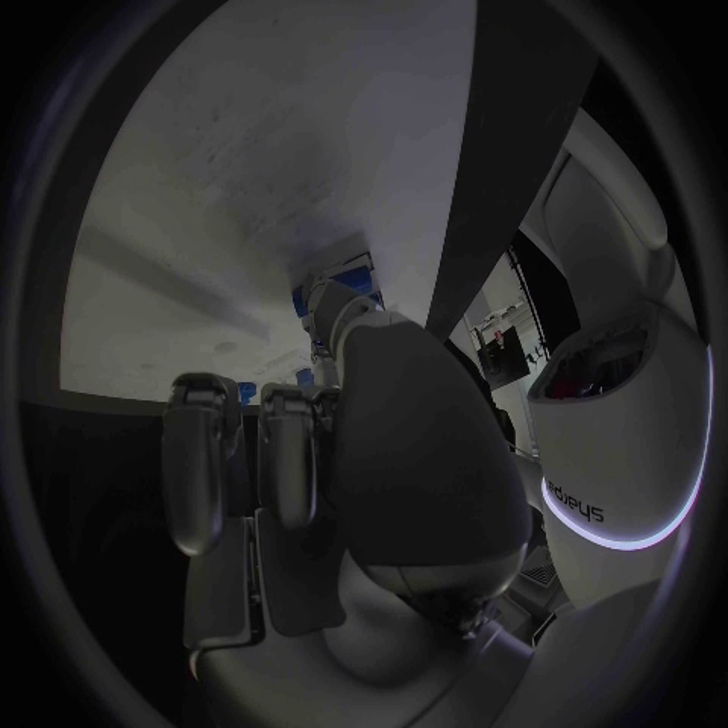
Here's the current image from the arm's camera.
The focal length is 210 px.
Give an estimate of the distance between the spot at (x=408, y=187) and the spot at (x=346, y=272). Use cm. No need to be exact. Say it as you would aloud.
six centimetres

Compute the depth difference, the spot at (x=508, y=202) minus the spot at (x=408, y=187). Use cm. No need to be exact. Say it as you would aloud.
three centimetres

What is the range offset of the spot at (x=448, y=301) behind the spot at (x=188, y=232)? Use cm. No need to be exact. Say it as you would aloud.
twenty-two centimetres

Can you tell how far the spot at (x=223, y=241) is from the camera? Use cm. No need to be exact. Say it as you would aloud.
nine centimetres

the depth at the spot at (x=467, y=334)? Use cm. No need to be exact. Say it as you would aloud.
one hundred sixty centimetres

Compute the depth of the spot at (x=346, y=272) in camera coordinates. Use cm. No need to be exact. Say it as you would aloud.
thirteen centimetres

